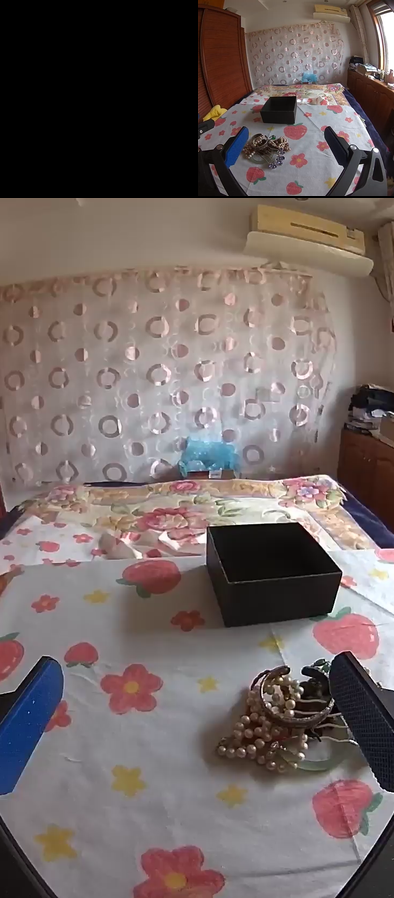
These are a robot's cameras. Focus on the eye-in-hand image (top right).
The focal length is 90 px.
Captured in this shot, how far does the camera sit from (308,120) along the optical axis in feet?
1.130

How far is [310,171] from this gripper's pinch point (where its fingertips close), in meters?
0.144

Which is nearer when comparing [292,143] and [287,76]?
[292,143]

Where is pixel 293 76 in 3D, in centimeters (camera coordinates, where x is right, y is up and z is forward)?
(-6.9, 52.4, 218.1)

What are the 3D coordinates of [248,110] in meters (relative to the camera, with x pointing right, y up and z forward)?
(-0.248, -0.063, 0.438)

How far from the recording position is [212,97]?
0.667m

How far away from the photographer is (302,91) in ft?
4.428

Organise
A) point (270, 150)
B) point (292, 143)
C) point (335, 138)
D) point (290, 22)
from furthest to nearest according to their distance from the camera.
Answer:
point (290, 22), point (292, 143), point (270, 150), point (335, 138)

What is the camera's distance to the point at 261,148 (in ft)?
0.676

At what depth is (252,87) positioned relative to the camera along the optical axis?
7.787 feet

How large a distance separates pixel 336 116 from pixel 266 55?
215.8 cm

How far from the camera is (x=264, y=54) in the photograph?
6.506 ft

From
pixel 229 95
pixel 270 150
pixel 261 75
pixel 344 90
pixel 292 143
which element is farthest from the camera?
pixel 261 75

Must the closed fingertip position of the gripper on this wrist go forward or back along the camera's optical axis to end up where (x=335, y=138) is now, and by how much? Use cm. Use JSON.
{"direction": "back", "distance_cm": 4.7}

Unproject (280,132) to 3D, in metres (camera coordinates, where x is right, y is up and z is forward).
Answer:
(-0.052, -0.116, 0.296)

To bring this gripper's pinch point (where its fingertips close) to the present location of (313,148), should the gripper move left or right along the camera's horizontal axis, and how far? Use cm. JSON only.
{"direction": "right", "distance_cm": 6.3}

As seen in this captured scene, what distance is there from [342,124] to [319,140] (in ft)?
0.393

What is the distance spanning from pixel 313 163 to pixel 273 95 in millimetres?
1169

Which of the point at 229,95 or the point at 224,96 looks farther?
the point at 229,95

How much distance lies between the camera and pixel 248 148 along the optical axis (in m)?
0.212

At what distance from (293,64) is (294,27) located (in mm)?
915

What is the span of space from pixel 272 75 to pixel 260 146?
2.170m

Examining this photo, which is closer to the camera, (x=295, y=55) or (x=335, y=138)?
(x=335, y=138)

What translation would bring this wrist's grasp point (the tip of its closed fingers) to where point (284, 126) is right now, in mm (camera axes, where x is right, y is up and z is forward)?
(-27, -61, 195)

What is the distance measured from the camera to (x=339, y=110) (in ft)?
1.290

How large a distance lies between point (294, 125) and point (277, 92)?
111.8cm

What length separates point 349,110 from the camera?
1.256 feet
